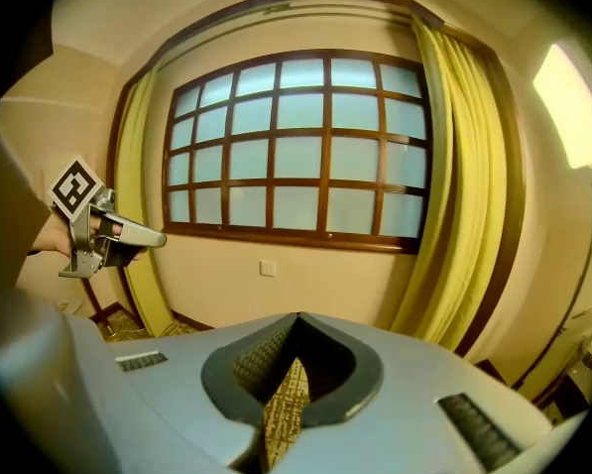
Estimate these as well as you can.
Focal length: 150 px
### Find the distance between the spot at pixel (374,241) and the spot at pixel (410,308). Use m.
0.410 m

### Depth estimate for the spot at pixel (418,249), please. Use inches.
26.0 in

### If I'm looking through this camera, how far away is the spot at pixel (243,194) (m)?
0.779 m

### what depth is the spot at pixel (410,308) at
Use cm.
62.0 cm

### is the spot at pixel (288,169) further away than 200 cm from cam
no

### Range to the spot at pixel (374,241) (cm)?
70.8 cm

